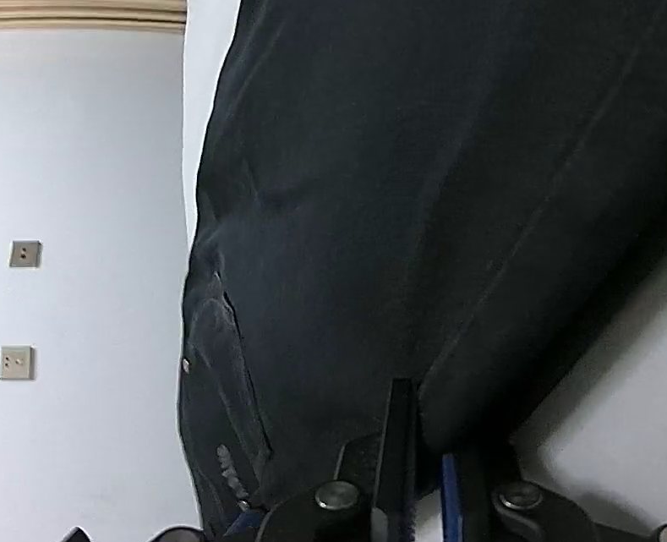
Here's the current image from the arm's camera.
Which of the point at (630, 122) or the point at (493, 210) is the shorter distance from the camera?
The point at (630, 122)
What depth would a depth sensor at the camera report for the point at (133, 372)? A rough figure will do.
124 cm
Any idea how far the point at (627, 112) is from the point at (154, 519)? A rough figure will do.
123 cm
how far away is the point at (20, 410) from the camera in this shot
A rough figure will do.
106 cm
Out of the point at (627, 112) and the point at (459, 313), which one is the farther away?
The point at (459, 313)
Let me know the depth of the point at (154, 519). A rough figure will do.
104 cm
